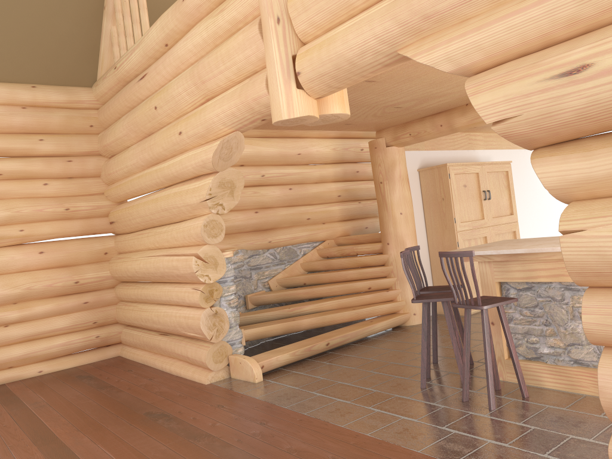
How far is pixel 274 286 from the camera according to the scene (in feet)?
27.6

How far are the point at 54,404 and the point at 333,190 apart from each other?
17.3ft

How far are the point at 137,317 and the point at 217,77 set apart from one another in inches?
160

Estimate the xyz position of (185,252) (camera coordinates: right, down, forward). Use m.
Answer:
(-1.47, 0.28, 6.46)

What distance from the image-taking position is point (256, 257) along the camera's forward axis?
27.1 ft

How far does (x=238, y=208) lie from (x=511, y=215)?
4777 mm

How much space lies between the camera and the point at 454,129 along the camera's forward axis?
23.7 ft

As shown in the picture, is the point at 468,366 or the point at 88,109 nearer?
the point at 468,366

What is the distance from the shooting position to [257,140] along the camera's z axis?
27.3 ft

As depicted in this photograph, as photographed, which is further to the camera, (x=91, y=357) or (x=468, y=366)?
(x=91, y=357)

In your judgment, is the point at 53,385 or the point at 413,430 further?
the point at 53,385

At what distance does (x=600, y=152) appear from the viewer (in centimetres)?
265

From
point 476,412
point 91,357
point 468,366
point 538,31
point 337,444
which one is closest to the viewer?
point 538,31

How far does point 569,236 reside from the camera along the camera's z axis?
2.68 m

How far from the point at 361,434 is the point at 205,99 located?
12.5ft

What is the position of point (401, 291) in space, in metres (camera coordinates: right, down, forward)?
(1.46, 0.95, 8.14)

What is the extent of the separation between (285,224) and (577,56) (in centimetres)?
625

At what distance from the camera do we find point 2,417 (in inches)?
233

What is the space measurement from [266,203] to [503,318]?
4597mm

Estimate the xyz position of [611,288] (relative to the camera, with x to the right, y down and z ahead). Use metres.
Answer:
(1.55, 0.30, 2.69)

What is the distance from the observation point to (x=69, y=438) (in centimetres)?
493

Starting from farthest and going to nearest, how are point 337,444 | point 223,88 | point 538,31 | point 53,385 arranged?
point 53,385
point 223,88
point 337,444
point 538,31

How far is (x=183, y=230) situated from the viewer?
6568 millimetres
